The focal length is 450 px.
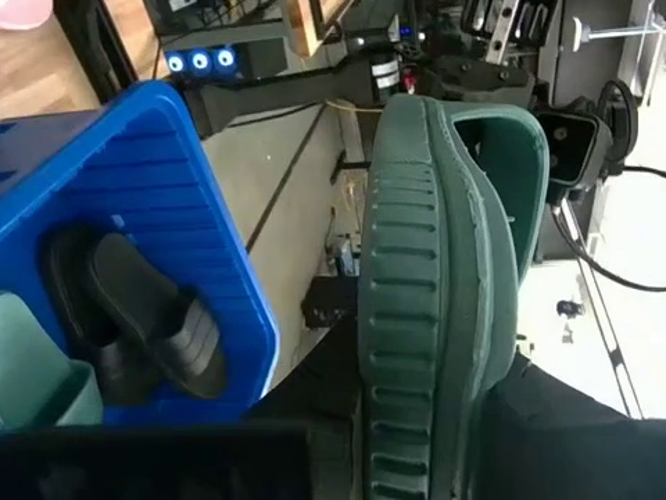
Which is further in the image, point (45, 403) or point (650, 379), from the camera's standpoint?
point (650, 379)

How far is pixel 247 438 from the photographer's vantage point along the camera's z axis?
3.7 cm

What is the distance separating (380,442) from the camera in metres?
0.074

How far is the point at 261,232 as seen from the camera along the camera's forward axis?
3199 mm

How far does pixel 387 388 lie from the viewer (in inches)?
2.82

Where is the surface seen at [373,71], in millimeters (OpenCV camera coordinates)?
(56, -241, 606)

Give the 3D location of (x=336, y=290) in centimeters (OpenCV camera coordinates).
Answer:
(3.7, 35.0, 389.9)

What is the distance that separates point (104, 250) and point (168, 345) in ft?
0.441

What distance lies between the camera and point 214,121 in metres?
0.631

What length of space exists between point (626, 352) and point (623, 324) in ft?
0.788

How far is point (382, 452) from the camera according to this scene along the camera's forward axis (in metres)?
0.074

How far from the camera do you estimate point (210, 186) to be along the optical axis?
1.753ft

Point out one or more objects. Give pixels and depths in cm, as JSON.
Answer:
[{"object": "black slide", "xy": [136, 328], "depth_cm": 56.8}]

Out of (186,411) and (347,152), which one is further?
(347,152)

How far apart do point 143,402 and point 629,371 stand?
3259 mm

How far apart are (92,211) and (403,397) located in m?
0.607

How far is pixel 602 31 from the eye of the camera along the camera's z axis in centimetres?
321.4

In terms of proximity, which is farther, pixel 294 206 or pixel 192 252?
pixel 294 206
